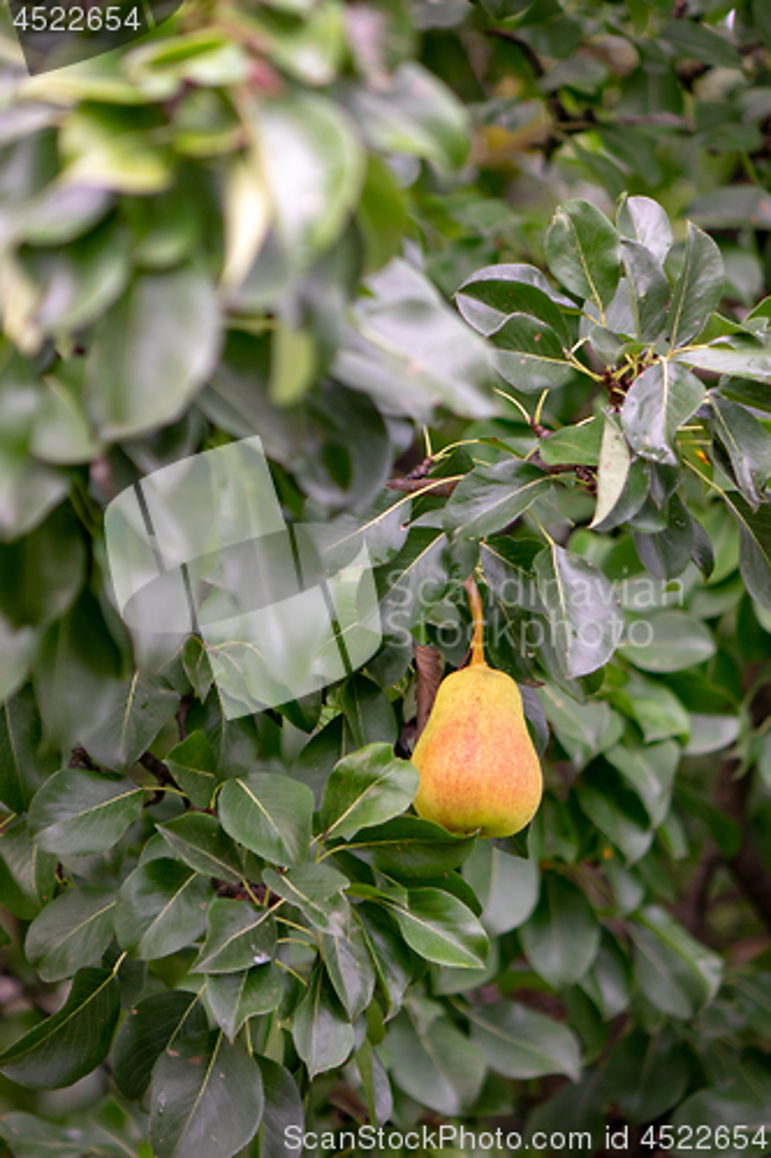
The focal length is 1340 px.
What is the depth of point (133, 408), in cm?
39.9
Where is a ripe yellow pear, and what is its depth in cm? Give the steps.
Location: (478, 751)
Edges: (473, 587), (480, 834)
Size in pixels = sqrt((480 - 473)^2 + (834 - 587)^2) = 247 px
True size ≈ 11.3 cm
Distance = focal length * true size / size in pixels = 1340 * 11.3 / 247 = 61.3 cm
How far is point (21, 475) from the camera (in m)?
0.429
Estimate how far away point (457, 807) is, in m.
0.606
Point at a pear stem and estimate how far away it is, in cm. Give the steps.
Location: (478, 621)
Edges: (471, 575), (480, 665)
Size in pixels = sqrt((480 - 471)^2 + (665 - 575)^2) = 90 px
True size ≈ 4.4 cm
Distance = focal length * true size / size in pixels = 1340 * 4.4 / 90 = 65.5 cm
